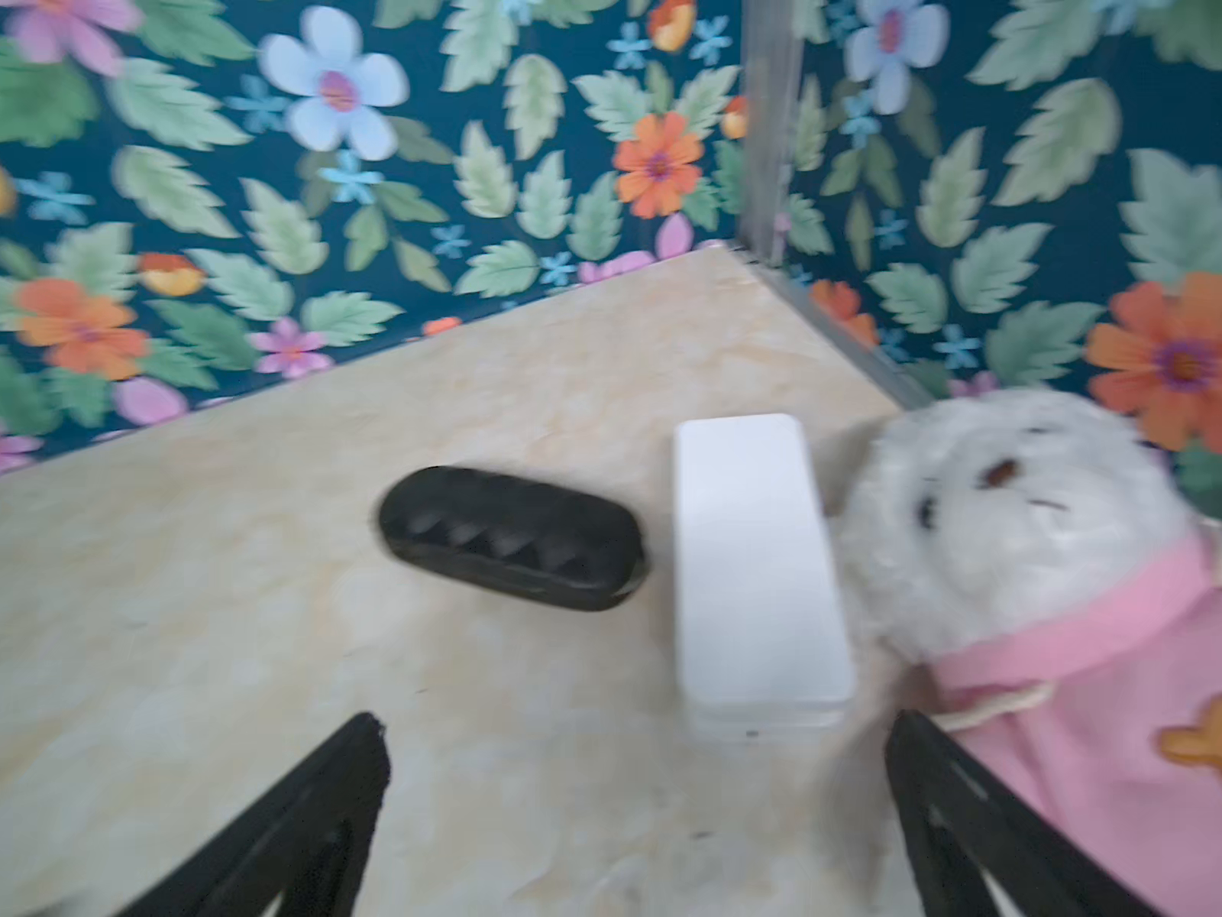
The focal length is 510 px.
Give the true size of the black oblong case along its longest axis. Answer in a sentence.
A ruler laid along the black oblong case would read about 0.158 metres.
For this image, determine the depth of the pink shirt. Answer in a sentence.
The distance between the lens and the pink shirt is 0.160 metres.
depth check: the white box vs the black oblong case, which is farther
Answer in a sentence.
Ranking the white box and the black oblong case by depth, the farther comes out as the black oblong case.
